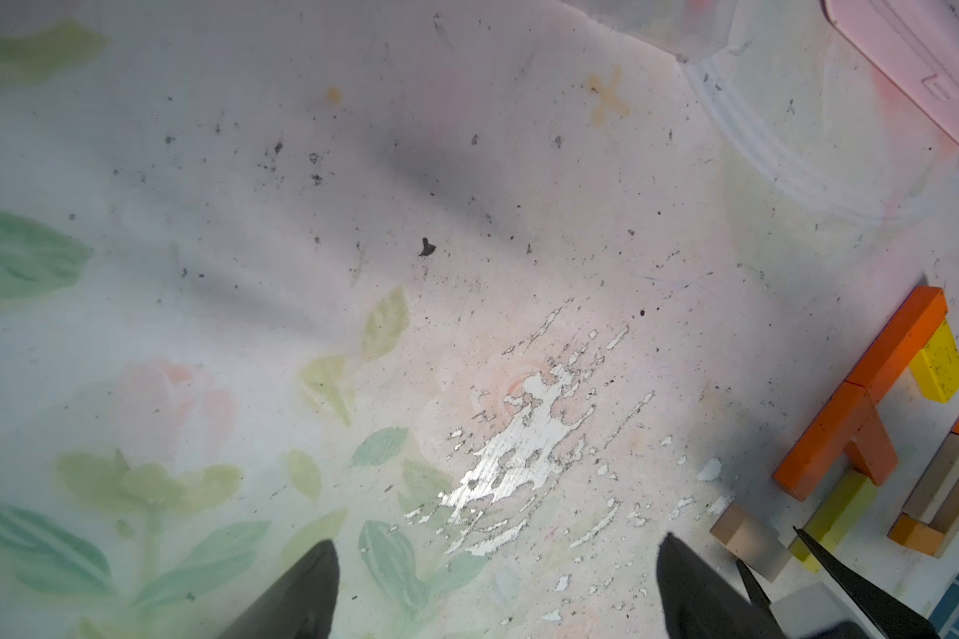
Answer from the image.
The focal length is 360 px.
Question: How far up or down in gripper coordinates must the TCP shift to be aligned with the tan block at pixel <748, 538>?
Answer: 151 millimeters down.

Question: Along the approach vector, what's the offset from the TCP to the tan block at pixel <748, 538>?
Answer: Roughly 112 millimeters.

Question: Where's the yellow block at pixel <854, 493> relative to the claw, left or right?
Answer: Right.

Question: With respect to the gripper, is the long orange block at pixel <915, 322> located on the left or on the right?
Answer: Right.

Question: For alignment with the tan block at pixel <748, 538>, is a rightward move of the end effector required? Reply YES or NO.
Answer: YES.

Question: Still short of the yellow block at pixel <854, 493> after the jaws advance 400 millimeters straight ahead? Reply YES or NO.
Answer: NO.

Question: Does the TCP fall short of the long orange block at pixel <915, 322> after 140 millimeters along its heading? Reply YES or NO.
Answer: YES.

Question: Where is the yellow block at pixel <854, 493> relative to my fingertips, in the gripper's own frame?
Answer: 308 millimeters right, 158 millimeters down, 156 millimeters forward.

